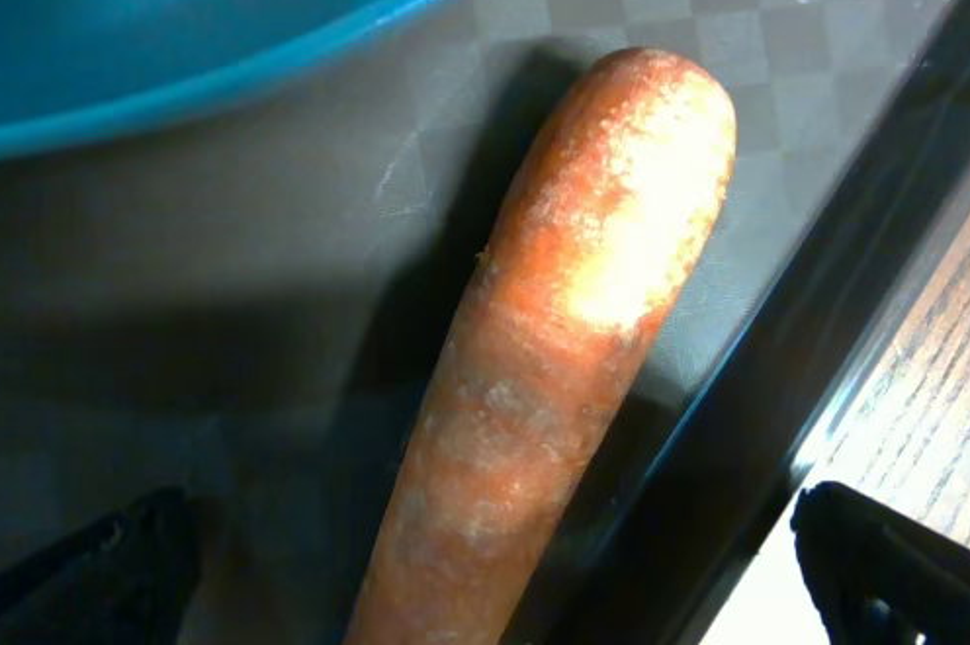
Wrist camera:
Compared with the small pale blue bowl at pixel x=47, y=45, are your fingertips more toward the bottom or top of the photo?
bottom
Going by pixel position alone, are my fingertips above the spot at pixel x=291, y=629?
yes
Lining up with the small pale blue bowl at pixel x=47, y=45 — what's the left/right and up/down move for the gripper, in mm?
63 to the left; 65 up
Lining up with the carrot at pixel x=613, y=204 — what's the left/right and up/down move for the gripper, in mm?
16 to the right; 48 up
